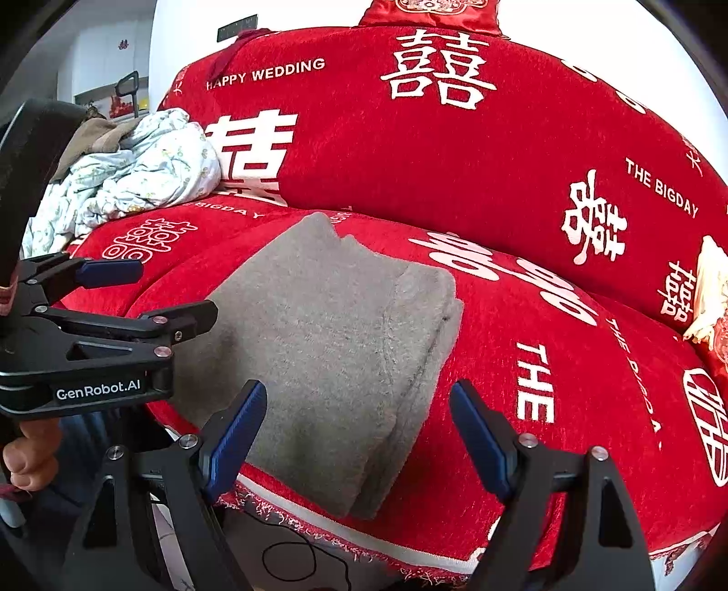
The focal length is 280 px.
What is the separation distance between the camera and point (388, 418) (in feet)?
0.54

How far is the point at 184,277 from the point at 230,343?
233mm

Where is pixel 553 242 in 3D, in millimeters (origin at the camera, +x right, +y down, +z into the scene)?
(409, -141, 464)

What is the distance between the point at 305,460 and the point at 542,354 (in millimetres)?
268

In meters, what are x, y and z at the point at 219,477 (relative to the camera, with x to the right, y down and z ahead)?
(-0.040, 0.049, 0.065)

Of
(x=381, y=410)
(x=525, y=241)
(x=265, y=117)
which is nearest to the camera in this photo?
(x=381, y=410)

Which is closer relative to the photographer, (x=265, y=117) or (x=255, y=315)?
(x=255, y=315)

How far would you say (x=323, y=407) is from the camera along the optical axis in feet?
0.57

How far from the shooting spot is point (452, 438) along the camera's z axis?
0.649 feet

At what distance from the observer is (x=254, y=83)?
58.4 centimetres

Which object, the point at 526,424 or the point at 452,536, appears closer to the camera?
the point at 452,536

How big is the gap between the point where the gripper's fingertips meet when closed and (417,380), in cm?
7.2

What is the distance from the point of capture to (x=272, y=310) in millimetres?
213

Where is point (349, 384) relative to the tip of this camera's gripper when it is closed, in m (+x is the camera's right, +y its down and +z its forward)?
(-0.006, 0.012, 0.052)

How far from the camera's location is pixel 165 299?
0.32 meters

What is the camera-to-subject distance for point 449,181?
0.50m

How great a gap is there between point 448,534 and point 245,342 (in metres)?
0.21

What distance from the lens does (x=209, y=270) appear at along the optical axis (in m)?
0.36

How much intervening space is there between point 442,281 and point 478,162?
38.0 centimetres

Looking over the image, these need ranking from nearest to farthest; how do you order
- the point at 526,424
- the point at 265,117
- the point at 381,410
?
the point at 381,410, the point at 526,424, the point at 265,117

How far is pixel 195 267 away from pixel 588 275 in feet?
2.47

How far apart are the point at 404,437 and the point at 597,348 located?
0.34m

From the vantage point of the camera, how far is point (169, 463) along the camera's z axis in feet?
0.20

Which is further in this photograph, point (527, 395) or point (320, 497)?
point (527, 395)

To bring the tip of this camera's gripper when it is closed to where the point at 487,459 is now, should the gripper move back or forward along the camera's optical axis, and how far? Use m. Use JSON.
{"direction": "back", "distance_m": 0.055}

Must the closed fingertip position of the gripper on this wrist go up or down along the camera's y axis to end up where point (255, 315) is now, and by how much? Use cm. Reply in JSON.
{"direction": "up", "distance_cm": 3.3}

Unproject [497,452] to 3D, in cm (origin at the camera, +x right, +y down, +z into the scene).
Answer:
(4.3, 4.3, 7.0)
